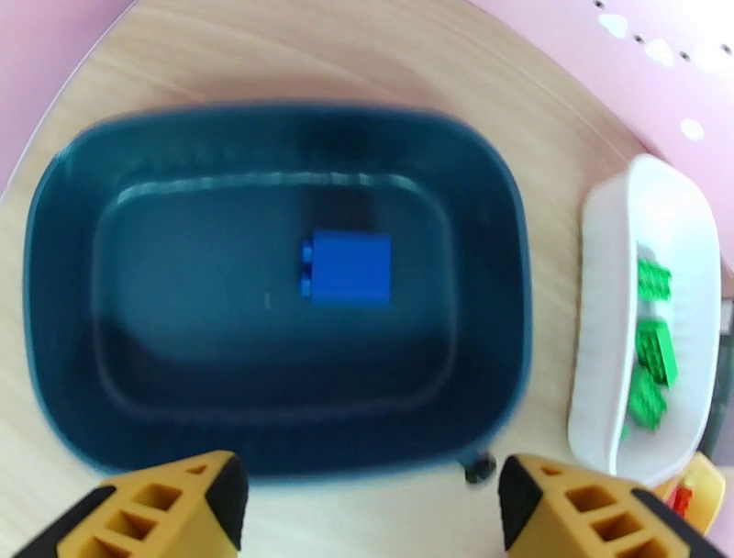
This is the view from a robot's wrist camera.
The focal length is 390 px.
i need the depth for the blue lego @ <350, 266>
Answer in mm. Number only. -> 185
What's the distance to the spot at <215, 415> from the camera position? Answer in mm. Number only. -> 194
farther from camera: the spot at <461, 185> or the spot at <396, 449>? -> spot at <461, 185>
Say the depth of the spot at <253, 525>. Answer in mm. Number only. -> 199
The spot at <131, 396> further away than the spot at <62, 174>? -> yes
